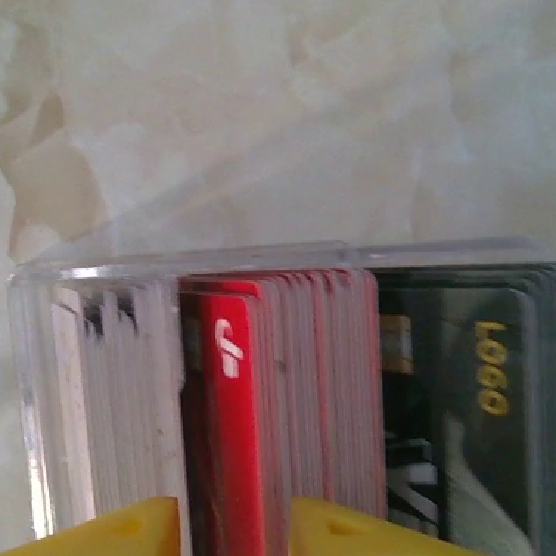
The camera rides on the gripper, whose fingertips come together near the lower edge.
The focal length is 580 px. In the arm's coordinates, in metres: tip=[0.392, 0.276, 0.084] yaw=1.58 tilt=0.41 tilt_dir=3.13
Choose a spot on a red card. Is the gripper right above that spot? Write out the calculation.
Red card: pixel (229, 437)
Spot straight below the gripper: (236, 511)
Gap right in the image: about -0.001 m
Gap up in the image: about 0.012 m
Image right, in the arm's axes = (cos(yaw), sin(yaw)) = (cos(1.58), sin(1.58)) = (-0.009, 1.000)
Image up, in the arm's axes = (-sin(yaw), cos(yaw)) = (-1.000, -0.009)
Move = gap right * image right + gap up * image up = -0.001 * (-0.009, 1.000) + 0.012 * (-1.000, -0.009) = (-0.012, -0.001) m
Target = tip + move = (0.392, 0.276) + (-0.012, -0.001) = (0.380, 0.275) m
Length of the move = sqrt((-0.012)^2 + (-0.001)^2) = 0.012 m
Lined up (within 0.02 m)? 0.012 < 0.02, so yes
